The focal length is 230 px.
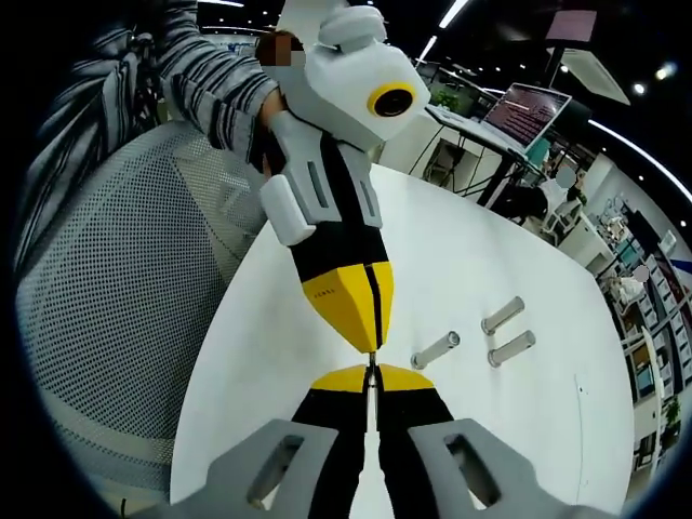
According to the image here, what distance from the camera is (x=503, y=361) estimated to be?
0.22m

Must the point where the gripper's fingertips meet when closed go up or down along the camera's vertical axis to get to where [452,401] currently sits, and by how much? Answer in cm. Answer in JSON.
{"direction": "down", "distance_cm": 8.1}

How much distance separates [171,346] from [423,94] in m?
0.29

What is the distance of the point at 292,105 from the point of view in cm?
9.3

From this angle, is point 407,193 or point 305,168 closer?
point 305,168

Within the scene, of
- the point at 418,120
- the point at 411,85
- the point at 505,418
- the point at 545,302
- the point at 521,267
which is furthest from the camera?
the point at 418,120

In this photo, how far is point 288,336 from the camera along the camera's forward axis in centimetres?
19.8

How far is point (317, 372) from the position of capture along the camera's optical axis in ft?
0.60

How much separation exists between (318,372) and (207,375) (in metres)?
0.10

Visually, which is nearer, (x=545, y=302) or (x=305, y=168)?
(x=305, y=168)

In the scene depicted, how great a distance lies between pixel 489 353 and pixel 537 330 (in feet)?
0.50

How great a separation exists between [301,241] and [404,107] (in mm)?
95

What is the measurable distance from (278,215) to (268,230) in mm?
200

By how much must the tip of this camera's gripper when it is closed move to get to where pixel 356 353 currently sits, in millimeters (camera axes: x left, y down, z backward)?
(7, 23, -81)

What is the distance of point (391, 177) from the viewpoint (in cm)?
46.8

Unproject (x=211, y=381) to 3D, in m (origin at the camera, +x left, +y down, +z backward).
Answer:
(0.127, 0.100, -0.147)

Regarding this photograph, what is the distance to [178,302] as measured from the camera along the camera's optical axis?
0.18 meters

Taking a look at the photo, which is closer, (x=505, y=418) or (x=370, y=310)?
(x=370, y=310)

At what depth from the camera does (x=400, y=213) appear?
0.38 m

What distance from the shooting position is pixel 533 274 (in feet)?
1.33

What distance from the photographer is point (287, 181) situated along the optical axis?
0.305 feet

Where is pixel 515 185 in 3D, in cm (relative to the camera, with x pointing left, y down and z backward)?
(-156.3, -79.5, -182.1)

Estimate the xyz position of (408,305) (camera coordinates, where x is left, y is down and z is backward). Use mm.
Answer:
(-56, 48, -260)

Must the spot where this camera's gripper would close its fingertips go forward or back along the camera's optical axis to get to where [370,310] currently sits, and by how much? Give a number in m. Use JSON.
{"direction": "back", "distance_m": 0.019}

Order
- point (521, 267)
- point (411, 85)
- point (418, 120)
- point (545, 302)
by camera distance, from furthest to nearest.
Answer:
1. point (418, 120)
2. point (521, 267)
3. point (545, 302)
4. point (411, 85)

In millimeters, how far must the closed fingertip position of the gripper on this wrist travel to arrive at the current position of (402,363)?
100

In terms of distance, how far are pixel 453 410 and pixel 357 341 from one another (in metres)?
0.17
